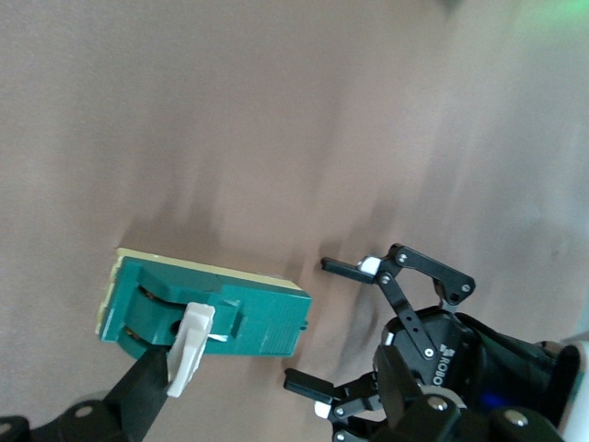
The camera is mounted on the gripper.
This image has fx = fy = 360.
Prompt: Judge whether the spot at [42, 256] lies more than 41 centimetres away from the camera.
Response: No

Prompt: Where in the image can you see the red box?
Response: Red box not found

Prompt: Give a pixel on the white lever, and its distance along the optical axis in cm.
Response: [189, 345], 15 centimetres

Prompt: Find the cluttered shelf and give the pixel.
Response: No cluttered shelf in view

